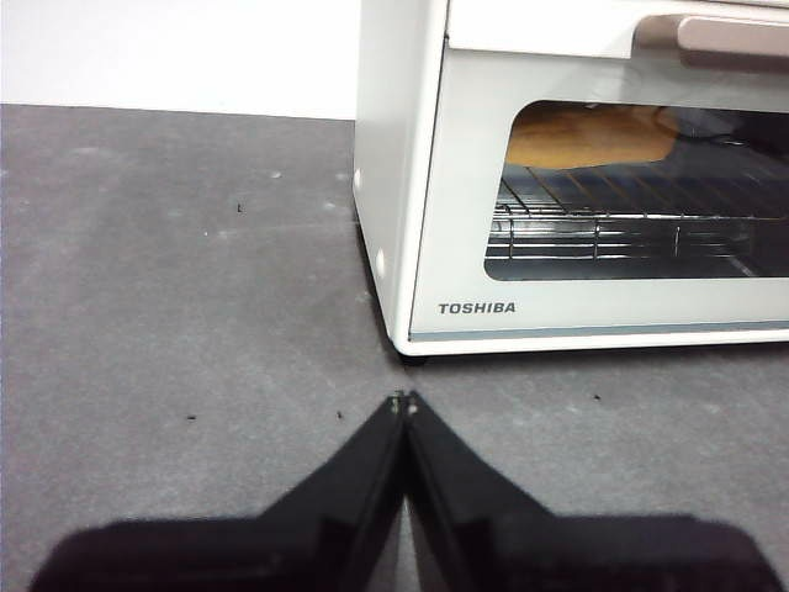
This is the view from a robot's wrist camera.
1. The handle — how far ahead of the fingertips along the approach axis? [inches]
4.3 inches
2. wrist cam: the handle above or below the jaws' center line, how far
[inches]
3.4 inches up
3. Left/right offset of the handle with respect to the end effector? [inches]
4.1 inches right
